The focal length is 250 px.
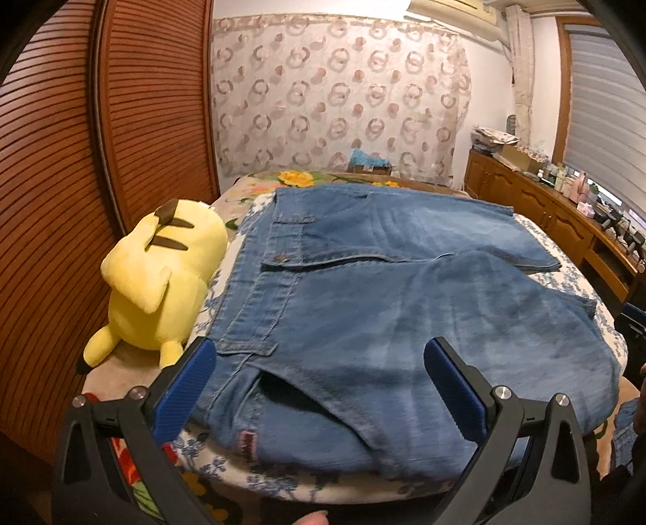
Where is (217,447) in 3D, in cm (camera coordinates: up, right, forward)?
(-13.0, -7.6, 13.4)

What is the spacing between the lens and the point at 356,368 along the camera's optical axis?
16.6 cm

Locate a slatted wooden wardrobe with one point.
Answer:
(81,162)

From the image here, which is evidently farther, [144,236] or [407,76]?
[407,76]

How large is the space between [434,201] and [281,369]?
45.6cm

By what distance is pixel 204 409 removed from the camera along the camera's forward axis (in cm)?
13.5

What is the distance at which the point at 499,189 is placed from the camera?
157.4cm

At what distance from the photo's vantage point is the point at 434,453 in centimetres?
11.3

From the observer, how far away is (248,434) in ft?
0.42

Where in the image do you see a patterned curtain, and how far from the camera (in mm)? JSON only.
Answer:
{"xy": [339, 93], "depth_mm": 1692}

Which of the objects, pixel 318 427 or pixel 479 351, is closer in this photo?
pixel 318 427

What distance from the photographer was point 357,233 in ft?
1.13

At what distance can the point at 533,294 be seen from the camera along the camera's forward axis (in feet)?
0.67

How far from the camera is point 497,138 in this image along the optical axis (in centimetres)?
150.0

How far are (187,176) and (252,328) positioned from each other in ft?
3.24

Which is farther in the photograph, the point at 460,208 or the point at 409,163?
the point at 409,163

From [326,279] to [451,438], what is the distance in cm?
18.4

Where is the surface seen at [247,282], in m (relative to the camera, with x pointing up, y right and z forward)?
(-0.015, -0.080, 0.260)

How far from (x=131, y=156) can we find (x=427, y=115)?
2172 mm

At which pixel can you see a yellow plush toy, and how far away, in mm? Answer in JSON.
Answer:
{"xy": [162, 283], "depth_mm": 391}
